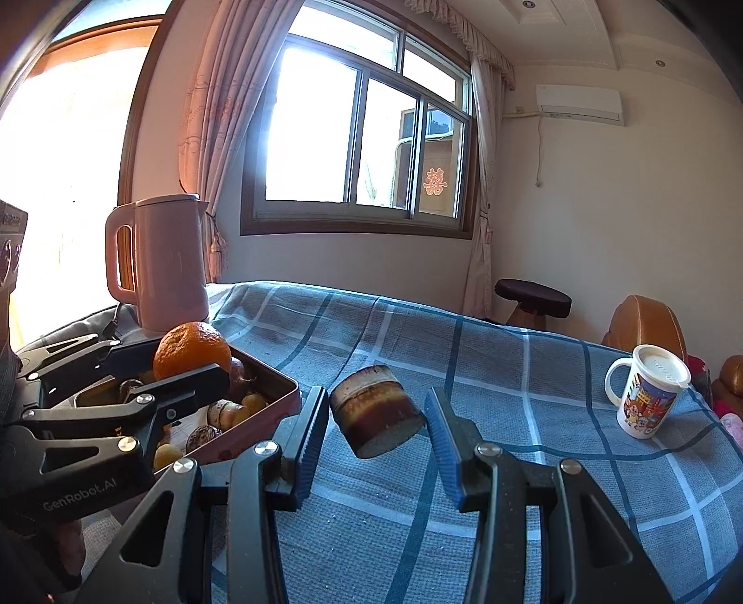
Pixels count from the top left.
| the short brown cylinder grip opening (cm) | 3.1 |
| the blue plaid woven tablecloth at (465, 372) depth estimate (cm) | 35.1 |
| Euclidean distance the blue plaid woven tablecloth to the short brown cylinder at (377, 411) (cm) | 27.4 |
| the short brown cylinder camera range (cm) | 10.5 |
